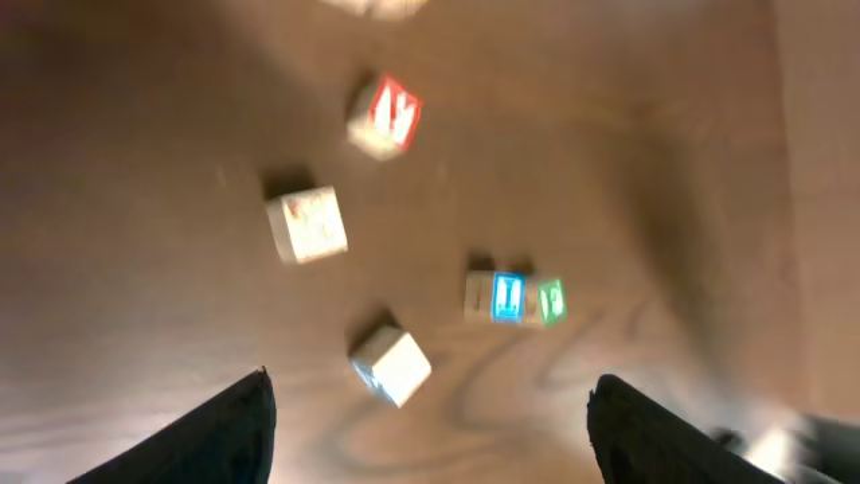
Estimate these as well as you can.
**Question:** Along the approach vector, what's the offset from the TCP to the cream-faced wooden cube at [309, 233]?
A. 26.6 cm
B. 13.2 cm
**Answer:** B.

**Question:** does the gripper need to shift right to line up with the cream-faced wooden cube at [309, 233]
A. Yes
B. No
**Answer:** B.

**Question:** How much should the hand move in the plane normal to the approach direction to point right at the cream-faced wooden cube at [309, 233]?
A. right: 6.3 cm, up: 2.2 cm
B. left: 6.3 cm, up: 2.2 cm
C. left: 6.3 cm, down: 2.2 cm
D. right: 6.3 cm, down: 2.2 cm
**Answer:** C.

